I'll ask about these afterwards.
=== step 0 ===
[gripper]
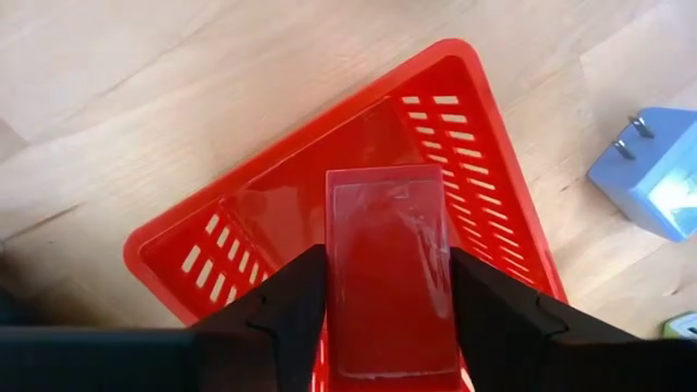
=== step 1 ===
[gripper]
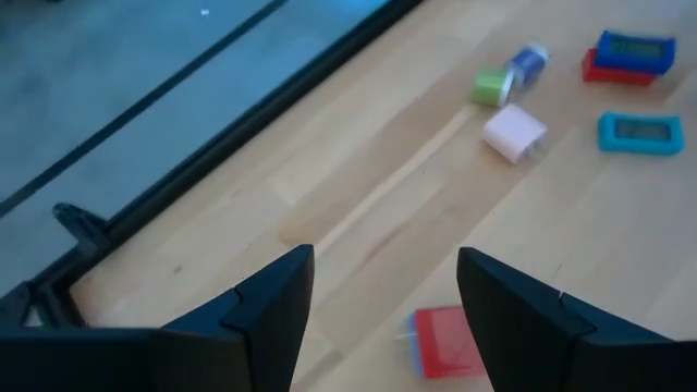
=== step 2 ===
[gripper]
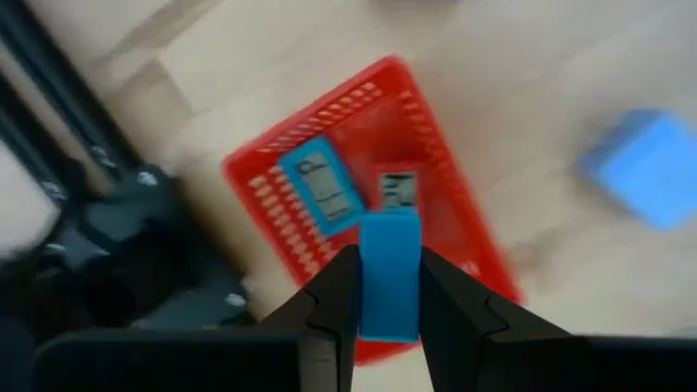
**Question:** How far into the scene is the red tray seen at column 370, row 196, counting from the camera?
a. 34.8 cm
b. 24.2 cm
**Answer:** b

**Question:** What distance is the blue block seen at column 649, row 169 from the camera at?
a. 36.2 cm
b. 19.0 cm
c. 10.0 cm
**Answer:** b

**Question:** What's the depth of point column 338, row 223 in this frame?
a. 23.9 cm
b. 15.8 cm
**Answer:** a

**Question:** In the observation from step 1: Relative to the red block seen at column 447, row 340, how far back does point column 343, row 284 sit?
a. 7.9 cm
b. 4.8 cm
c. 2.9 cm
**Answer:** a

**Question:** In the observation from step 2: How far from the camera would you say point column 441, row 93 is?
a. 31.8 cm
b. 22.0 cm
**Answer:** b

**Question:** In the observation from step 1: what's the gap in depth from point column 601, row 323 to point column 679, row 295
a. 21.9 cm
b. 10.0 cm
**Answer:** a

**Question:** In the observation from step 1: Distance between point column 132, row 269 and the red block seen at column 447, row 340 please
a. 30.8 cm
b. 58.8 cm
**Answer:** a

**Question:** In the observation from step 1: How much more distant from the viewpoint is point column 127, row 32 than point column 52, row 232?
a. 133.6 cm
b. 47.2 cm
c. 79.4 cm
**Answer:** b

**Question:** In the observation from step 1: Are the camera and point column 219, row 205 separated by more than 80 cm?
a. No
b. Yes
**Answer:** a

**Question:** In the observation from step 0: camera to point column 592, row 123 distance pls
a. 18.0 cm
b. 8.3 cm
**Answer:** a

